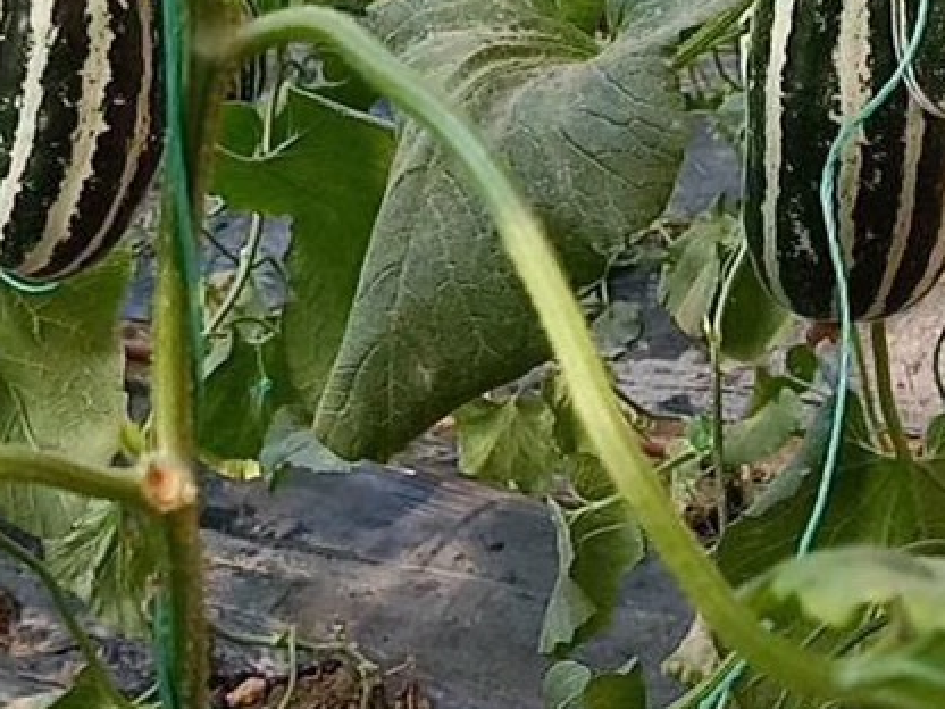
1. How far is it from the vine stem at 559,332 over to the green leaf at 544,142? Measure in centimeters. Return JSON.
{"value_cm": 28.7}
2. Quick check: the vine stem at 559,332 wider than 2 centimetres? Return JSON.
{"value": false}
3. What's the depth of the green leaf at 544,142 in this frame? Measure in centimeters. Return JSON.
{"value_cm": 107.0}
